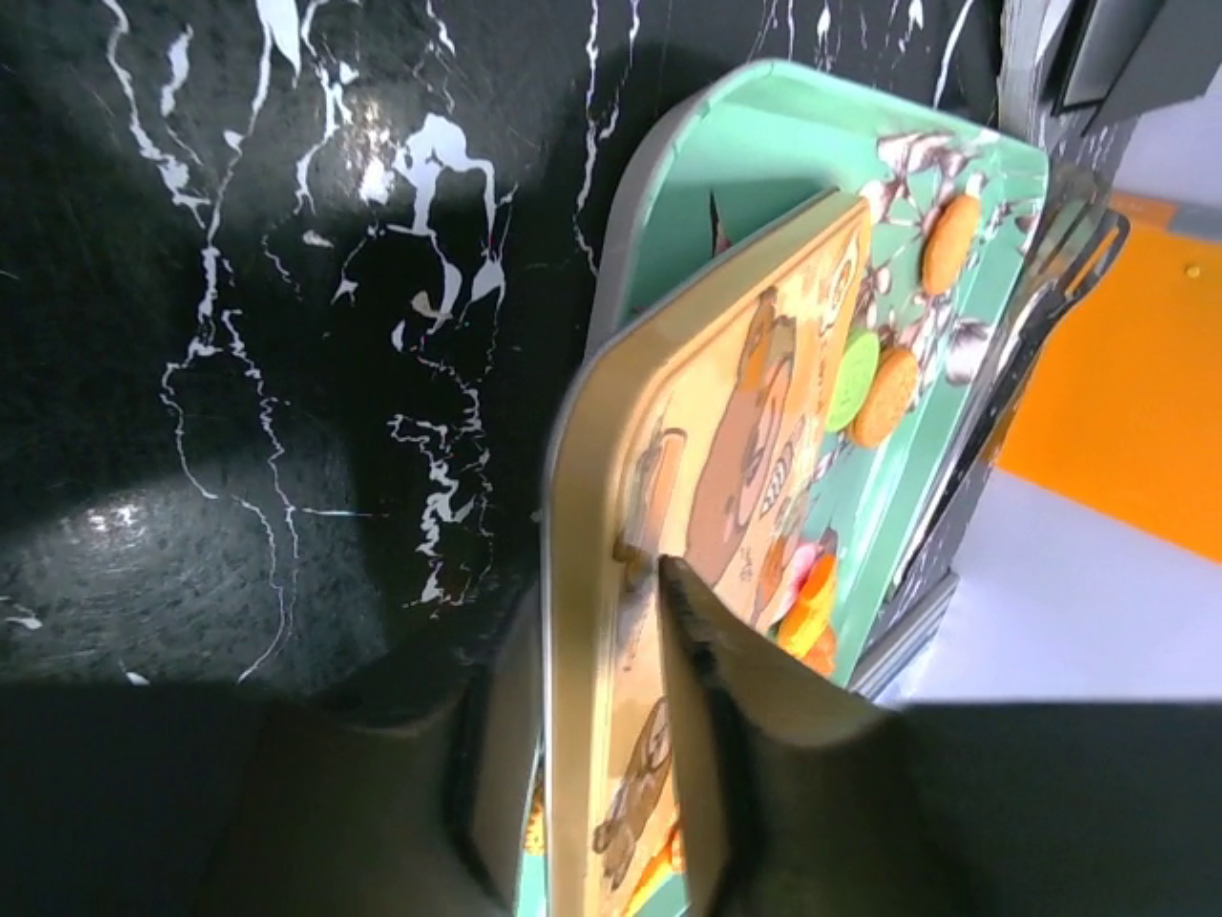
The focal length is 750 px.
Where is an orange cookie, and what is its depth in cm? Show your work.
Position in the image: (948, 247)
Edge pixels: (930, 293), (966, 195)
Size in pixels = √((966 - 930)² + (293 - 195)²) = 104 px
Physical size ≈ 4.3 cm
Depth = focal length · physical size / size in pixels = 750 · 4.3 / 104 = 31.0 cm
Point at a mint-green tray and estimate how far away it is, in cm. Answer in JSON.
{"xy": [778, 132], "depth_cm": 21.0}
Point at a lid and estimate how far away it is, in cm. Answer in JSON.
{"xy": [690, 430], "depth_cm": 14.4}
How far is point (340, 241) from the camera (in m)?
0.136
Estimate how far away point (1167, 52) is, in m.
0.335
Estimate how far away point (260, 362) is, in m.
0.134
